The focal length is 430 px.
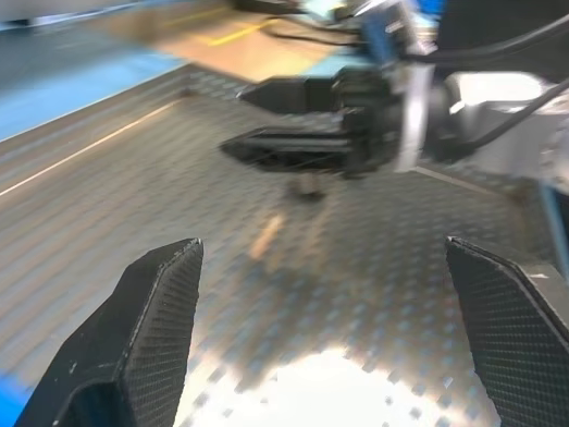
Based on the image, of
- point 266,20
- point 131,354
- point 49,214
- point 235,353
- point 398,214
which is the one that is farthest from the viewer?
point 266,20

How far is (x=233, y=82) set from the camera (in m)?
0.49

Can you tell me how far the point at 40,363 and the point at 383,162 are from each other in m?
0.22

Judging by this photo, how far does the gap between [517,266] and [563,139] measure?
0.21m

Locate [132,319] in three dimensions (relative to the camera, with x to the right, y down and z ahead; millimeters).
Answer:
(-23, 16, 64)

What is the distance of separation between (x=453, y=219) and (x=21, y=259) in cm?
33.9

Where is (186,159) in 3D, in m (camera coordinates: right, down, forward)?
(-0.090, -0.050, 0.394)

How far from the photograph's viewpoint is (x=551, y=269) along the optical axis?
0.255ft

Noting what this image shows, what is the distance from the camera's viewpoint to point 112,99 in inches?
15.48

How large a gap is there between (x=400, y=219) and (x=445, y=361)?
0.14 metres

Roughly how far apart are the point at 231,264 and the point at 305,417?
0.11 m

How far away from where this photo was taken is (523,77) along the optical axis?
278 mm

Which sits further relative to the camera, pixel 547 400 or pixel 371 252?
pixel 371 252

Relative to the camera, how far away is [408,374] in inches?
9.55

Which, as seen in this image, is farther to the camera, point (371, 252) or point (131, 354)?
point (371, 252)

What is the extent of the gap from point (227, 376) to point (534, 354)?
178 millimetres

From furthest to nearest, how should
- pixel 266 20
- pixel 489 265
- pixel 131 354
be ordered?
pixel 266 20
pixel 489 265
pixel 131 354

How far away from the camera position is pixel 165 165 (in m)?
0.38

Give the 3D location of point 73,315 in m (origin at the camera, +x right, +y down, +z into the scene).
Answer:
(-0.120, 0.058, 0.239)

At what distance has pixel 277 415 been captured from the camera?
0.21m

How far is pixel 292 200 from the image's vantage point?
0.37 m

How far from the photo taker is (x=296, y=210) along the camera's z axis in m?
0.35

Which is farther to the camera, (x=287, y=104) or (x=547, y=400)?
(x=287, y=104)
